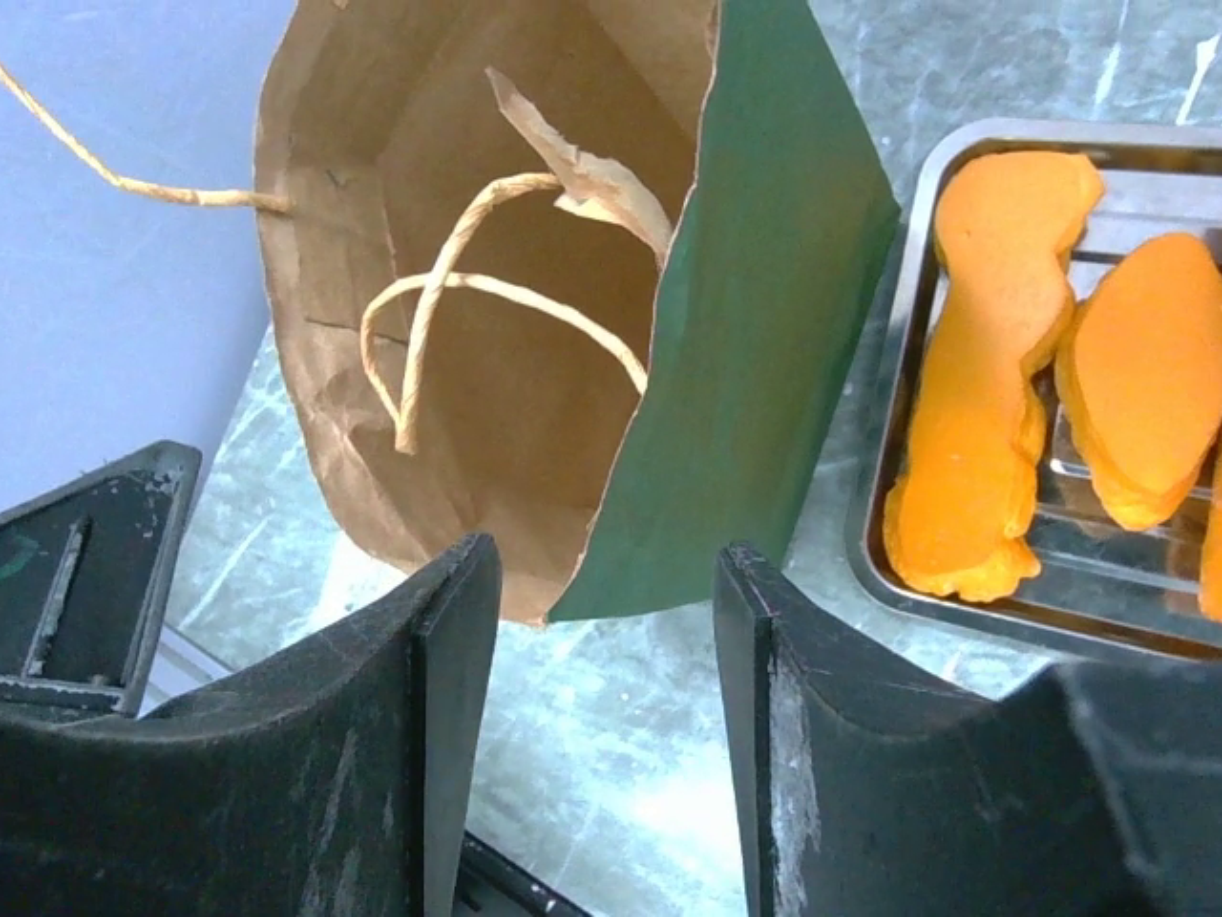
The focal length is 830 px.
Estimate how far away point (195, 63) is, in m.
0.508
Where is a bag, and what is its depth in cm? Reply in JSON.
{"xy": [564, 396], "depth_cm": 37.9}
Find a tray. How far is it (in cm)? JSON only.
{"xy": [1108, 602], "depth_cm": 39.0}
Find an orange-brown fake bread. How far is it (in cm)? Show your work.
Pixel: (1018, 199)
Endpoints: (953, 592), (1027, 151)
Apparent size = √((1027 − 953)² + (592 − 151)²) = 447 px
Physical size ≈ 21.6 cm
Distance from the camera = focal length × physical size / apparent size = 830 × 21.6 / 447 = 40.1 cm
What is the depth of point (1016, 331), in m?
0.385
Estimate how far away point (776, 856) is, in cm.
9.1
